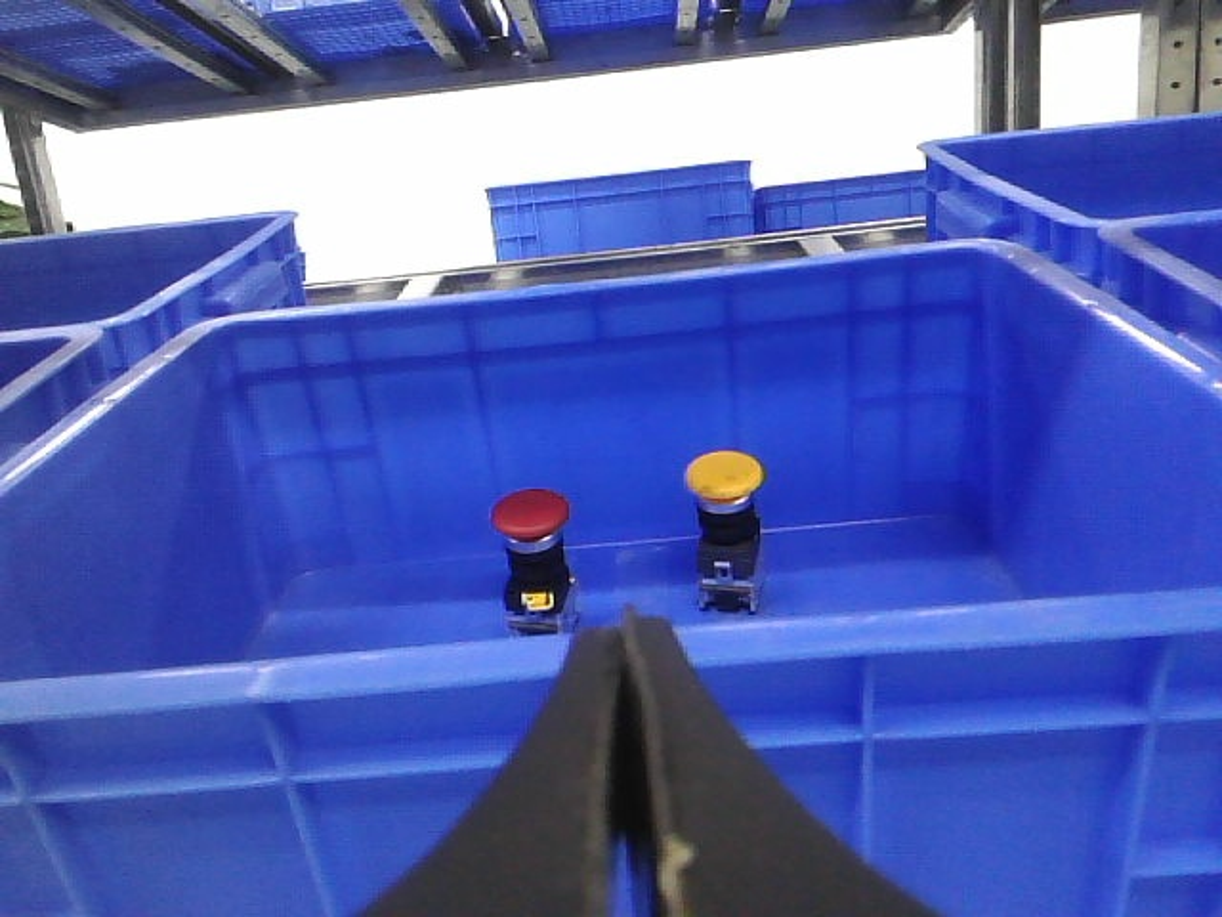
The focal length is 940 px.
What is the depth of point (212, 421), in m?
0.49
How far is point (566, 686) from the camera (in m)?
0.10
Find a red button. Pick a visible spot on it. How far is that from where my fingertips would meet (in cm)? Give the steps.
Where the fingertips would meet: at (628, 695), depth: about 11.7 cm
Red button: at (531, 518), depth: about 45.8 cm
Forward = object depth - fingertip depth = 45.8 - 11.7 = 34.1 cm
Right of the fingertips: about -3.9 cm
Down from the fingertips: about 0.8 cm
Straight-line distance = sqrt(forward^2 + right^2 + down^2) = sqrt(34.1^2 + (-3.9)^2 + 0.8^2) = 34.3 cm
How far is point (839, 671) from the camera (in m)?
0.21
